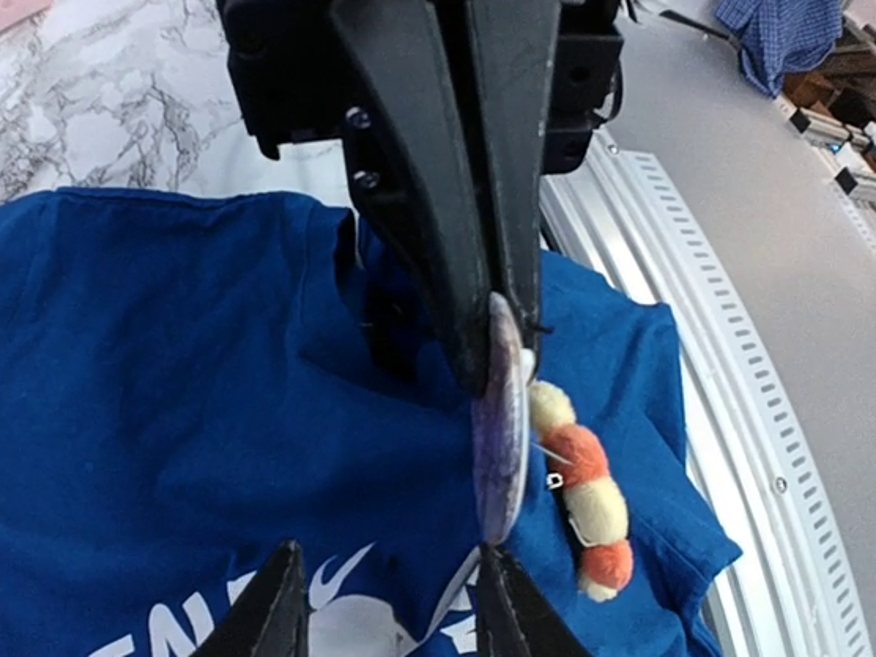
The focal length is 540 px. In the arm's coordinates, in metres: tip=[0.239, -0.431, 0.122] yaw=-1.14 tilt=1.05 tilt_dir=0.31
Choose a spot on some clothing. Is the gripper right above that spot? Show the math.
Clothing: at (141, 394)
Where the gripper would land: (332, 587)
Offset right in the picture ≈ -0.082 m
Offset up in the picture ≈ 0.068 m
Picture right, in the arm's axes = (cos(yaw), sin(yaw)) = (cos(-1.14), sin(-1.14)) = (0.418, -0.909)
Picture up, in the arm's axes = (-sin(yaw), cos(yaw)) = (0.909, 0.418)
Move = offset right × picture right + offset up × picture up = -0.082 × (0.418, -0.909) + 0.068 × (0.909, 0.418) = (0.028, 0.103) m
Goal = tip + move = (0.239, -0.431) + (0.028, 0.103) = (0.267, -0.328) m
Length of the move = √(0.028² + 0.103²) = 0.107 m
Lined up (within 0.02 m)? 0.107 ≥ 0.02, so no
